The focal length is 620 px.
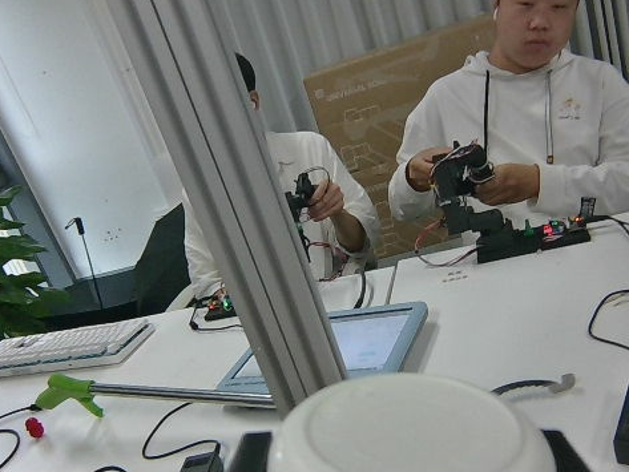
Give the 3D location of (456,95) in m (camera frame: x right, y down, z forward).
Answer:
(0.344, -0.341, 1.479)

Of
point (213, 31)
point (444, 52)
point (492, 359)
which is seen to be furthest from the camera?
point (444, 52)

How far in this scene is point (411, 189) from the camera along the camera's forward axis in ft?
5.076

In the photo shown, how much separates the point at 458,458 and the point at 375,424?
0.019 m

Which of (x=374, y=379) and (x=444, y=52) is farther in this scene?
(x=444, y=52)

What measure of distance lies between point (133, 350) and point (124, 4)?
0.948 meters

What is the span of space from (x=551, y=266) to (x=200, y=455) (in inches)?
24.46

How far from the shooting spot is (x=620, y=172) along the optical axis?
1266 millimetres

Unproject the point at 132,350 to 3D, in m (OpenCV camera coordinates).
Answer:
(-0.357, 0.225, 1.243)

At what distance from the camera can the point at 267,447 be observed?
14.7cm

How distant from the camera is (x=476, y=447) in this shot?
121 mm

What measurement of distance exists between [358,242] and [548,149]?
50.9 cm

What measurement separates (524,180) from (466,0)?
6.898 feet

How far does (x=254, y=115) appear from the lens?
1.438ft

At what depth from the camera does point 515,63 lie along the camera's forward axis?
138.7cm

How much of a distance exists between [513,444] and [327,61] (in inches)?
129.24

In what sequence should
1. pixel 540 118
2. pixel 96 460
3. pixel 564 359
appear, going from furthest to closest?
pixel 540 118
pixel 96 460
pixel 564 359

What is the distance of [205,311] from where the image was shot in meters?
1.303

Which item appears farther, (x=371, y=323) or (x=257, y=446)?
(x=371, y=323)

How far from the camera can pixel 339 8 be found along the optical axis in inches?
124.01

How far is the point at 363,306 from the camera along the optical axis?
1102mm

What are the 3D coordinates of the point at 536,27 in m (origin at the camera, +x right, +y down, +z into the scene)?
(0.466, -0.439, 1.274)
